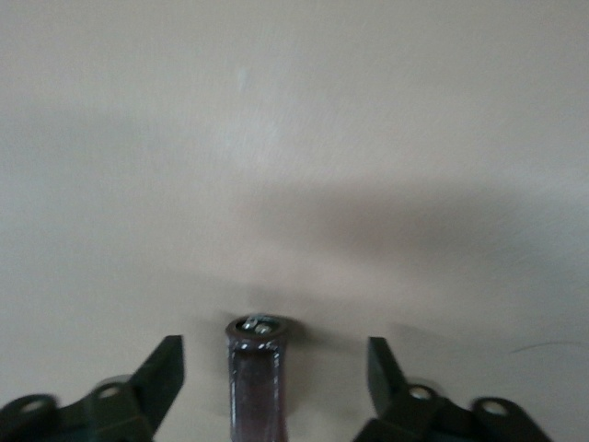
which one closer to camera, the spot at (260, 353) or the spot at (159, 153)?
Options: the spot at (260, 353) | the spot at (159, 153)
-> the spot at (260, 353)
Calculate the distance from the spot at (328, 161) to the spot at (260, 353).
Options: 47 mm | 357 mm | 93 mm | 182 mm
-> 93 mm
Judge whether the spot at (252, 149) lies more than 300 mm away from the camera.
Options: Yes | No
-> No
